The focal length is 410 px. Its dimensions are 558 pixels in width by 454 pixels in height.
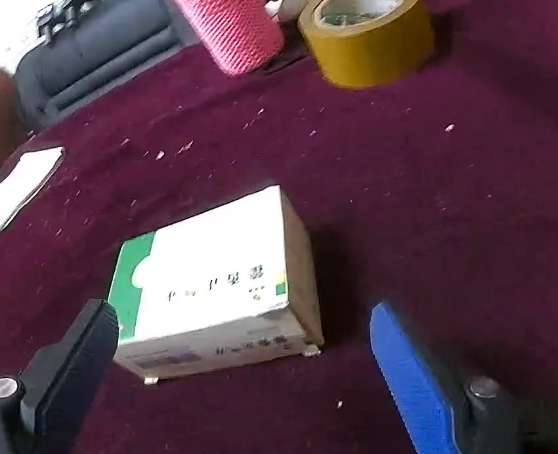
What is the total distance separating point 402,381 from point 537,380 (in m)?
0.083

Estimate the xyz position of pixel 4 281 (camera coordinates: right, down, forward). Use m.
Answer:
(-0.294, 0.064, 0.364)

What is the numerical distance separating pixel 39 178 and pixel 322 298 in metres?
0.466

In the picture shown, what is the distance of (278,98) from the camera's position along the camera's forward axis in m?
0.349

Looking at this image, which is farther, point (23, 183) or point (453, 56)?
point (23, 183)

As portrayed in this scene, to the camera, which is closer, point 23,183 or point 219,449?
point 219,449

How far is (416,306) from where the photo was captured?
177mm

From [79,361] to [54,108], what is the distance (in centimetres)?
165.7

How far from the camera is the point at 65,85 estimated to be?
53.76 inches

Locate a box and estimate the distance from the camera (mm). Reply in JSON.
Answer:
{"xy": [220, 288], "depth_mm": 177}

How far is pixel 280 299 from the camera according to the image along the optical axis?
0.160 metres

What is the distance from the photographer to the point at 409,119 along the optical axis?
258 mm

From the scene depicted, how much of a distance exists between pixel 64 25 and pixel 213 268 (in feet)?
5.289

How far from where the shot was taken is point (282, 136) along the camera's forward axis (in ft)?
1.012

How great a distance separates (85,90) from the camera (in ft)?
4.502

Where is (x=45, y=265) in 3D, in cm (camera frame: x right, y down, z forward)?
(-22.3, 4.0, 34.4)

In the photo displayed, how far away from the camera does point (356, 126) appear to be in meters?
0.278
